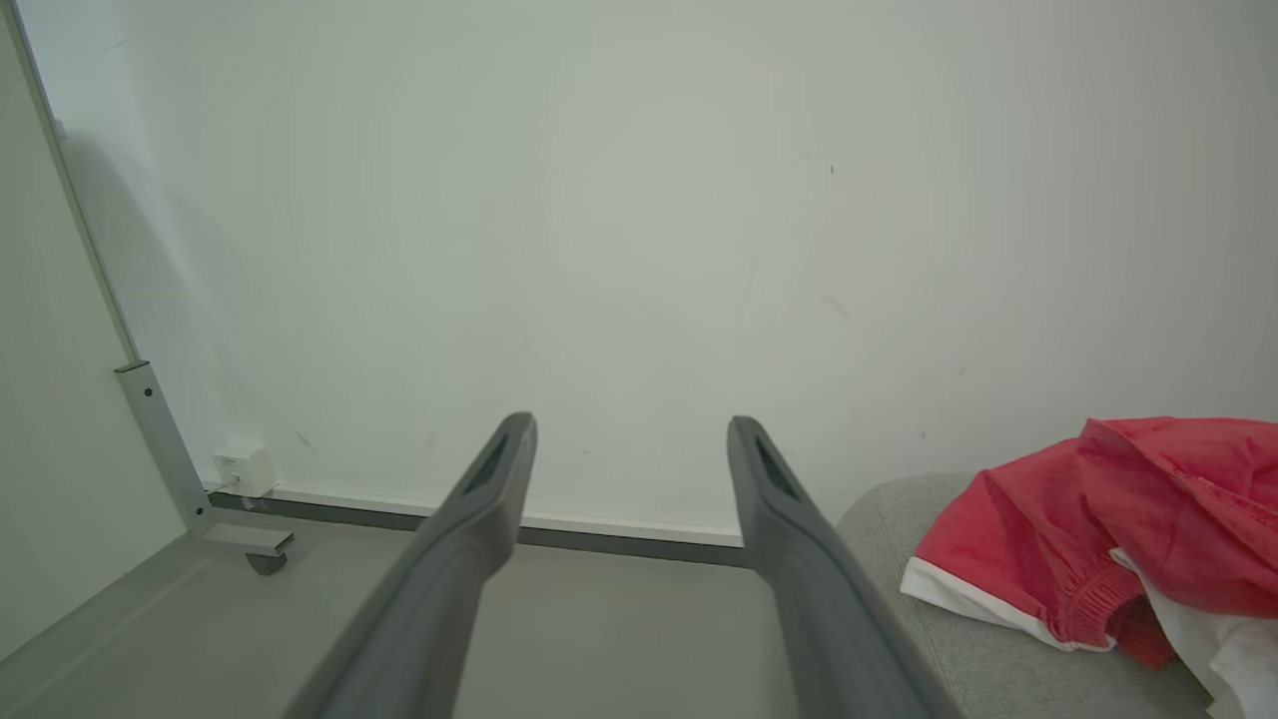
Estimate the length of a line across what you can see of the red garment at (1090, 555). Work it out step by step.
True size ≈ 11.7 cm
Endpoints: (1090, 420), (1090, 648)
Apparent size = 648 - 420 = 228 px
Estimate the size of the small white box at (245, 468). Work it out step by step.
True size ≈ 10.6 cm
Endpoints: (236, 443), (255, 496)
Apparent size = √((255 - 236)² + (496 - 443)²) = 56 px
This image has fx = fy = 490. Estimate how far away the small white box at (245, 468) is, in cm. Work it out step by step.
Depth = focal length · true size / apparent size = 490 · 10.6 / 56 = 92.8 cm
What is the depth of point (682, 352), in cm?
68.1
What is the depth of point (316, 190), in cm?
69.6
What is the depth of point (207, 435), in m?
0.953
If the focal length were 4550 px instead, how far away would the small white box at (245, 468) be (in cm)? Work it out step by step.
Depth = focal length · true size / apparent size = 4550 · 10.6 / 56 = 861.2 cm
